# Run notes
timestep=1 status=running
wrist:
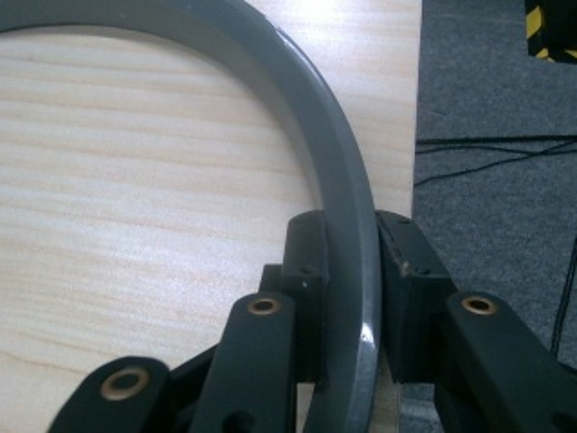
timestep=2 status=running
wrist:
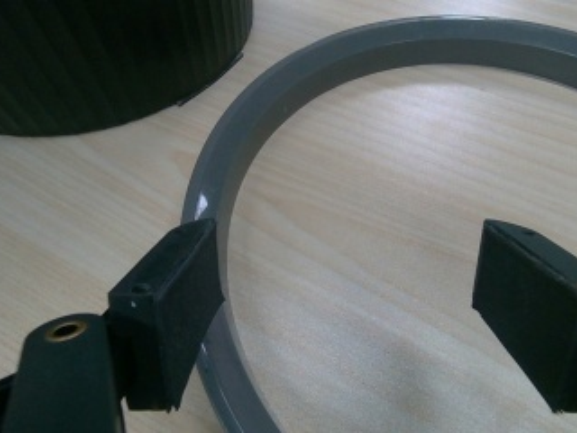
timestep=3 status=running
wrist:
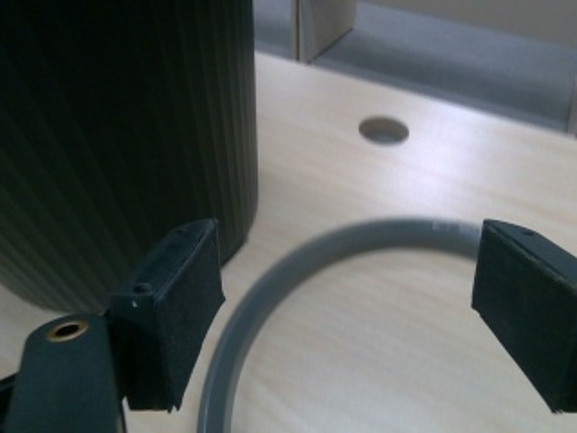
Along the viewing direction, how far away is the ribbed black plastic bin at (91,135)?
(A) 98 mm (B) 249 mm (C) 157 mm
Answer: C
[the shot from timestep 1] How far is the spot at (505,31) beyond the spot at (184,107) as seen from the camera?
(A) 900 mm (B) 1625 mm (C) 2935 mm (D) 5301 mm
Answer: A
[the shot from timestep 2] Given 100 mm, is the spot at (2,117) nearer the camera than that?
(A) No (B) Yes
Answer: A
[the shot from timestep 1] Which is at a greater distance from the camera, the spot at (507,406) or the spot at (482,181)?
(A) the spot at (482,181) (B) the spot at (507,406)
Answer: A
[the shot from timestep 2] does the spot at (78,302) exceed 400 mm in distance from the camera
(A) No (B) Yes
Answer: A
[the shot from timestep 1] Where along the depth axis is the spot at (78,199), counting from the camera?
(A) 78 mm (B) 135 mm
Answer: B
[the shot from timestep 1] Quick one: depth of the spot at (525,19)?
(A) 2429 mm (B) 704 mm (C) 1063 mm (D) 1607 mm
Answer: C
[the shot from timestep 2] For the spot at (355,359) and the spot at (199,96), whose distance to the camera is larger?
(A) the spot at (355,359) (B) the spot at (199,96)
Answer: B
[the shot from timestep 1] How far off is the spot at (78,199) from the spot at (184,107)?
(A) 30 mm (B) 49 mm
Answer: B
